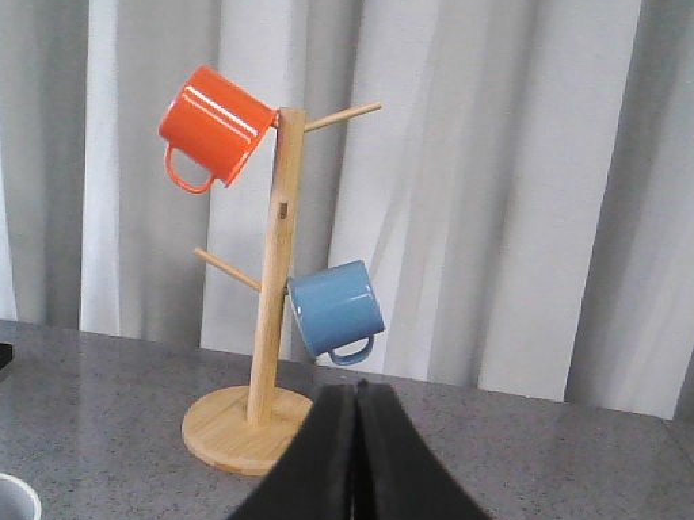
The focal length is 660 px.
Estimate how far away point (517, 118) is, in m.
0.663
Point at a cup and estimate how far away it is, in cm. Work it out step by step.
Pixel: (214, 121)
Edges: (169, 108), (245, 160)
Size in the image = sqrt((245 - 169)**2 + (160 - 108)**2) = 92 px
Actual size ~ 6.8 cm
Depth = focal length * actual size / size in the image = 660 * 6.8 / 92 = 48.8 cm
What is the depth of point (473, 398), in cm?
71.0
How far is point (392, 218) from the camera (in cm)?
68.1
